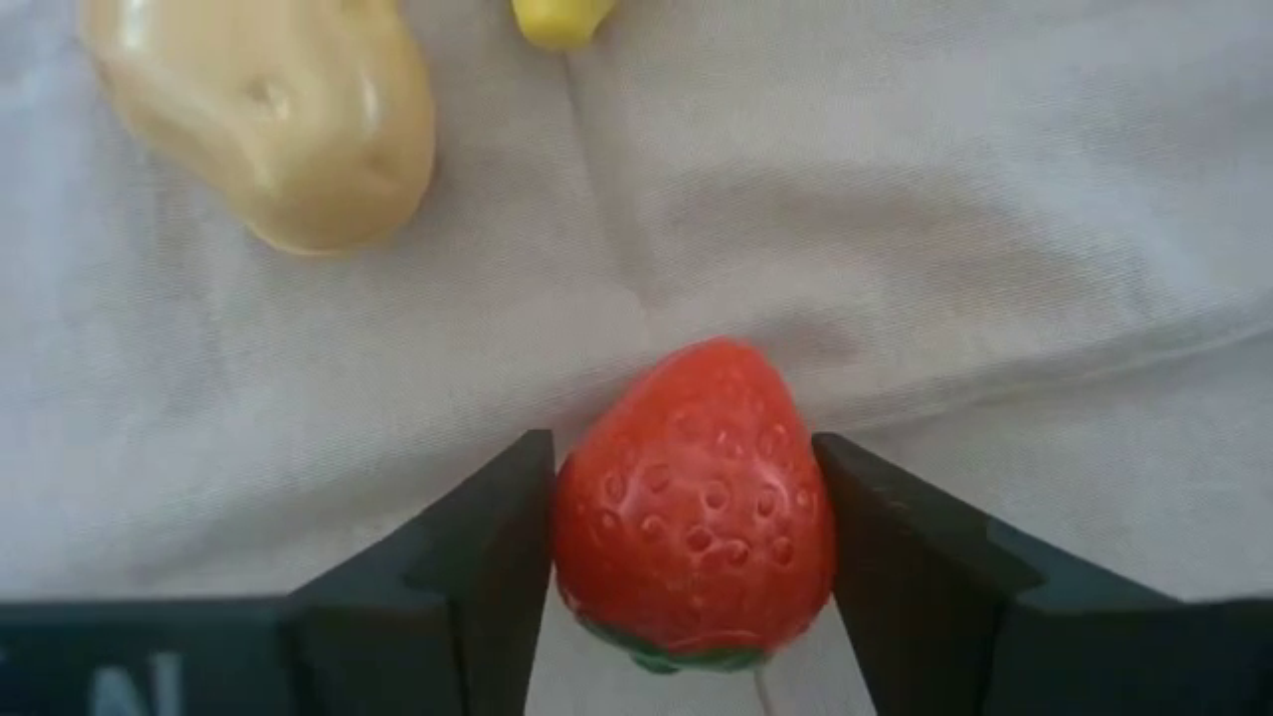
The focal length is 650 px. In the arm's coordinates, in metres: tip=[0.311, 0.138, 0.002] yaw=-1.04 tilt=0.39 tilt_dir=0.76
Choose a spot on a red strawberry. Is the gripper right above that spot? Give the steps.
Red strawberry: pixel (691, 508)
Spot straight below the gripper: (695, 467)
Offset right in the picture ≈ 0.000 m
Offset up in the picture ≈ -0.002 m
Picture right, in the arm's axes = (cos(yaw), sin(yaw)) = (cos(-1.04), sin(-1.04)) = (0.506, -0.862)
Picture up, in the arm's axes = (-sin(yaw), cos(yaw)) = (0.862, 0.506)
Move = offset right × picture right + offset up × picture up = 0.000 × (0.506, -0.862) + (-0.002) × (0.862, 0.506) = (-0.002, -0.001) m
Goal = tip + move = (0.311, 0.138) + (-0.002, -0.001) = (0.309, 0.137) m
Length of the move = √((-0.002)² + (-0.001)²) = 0.002 m
Lined up (within 0.02 m)? 0.002 < 0.02, so yes
